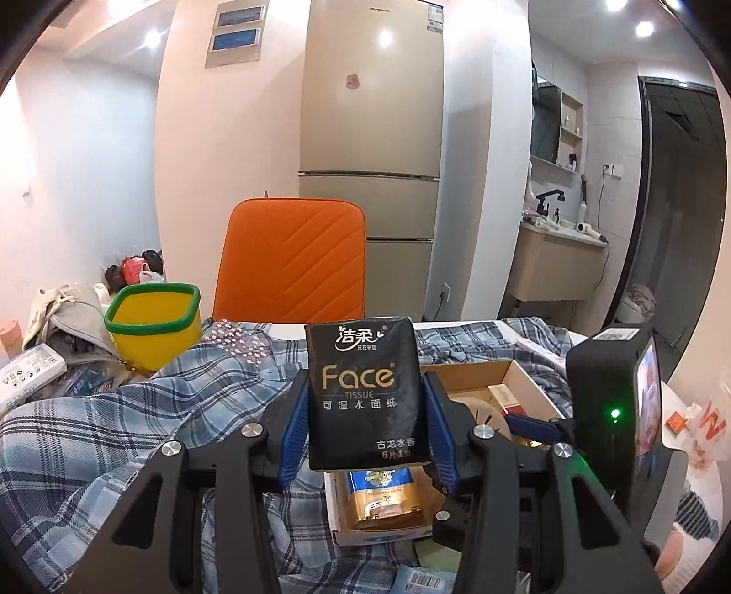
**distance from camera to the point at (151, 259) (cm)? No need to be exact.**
The point at (151, 259) sits about 215 cm away.

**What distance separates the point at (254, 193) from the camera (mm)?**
Looks like 1344 mm.

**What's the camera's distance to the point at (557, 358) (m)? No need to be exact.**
Estimated at 0.35 m.

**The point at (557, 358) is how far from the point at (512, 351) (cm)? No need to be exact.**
That's roughly 8 cm.

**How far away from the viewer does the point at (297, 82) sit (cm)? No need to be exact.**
Around 109 cm.

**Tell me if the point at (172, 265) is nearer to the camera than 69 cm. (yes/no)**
no

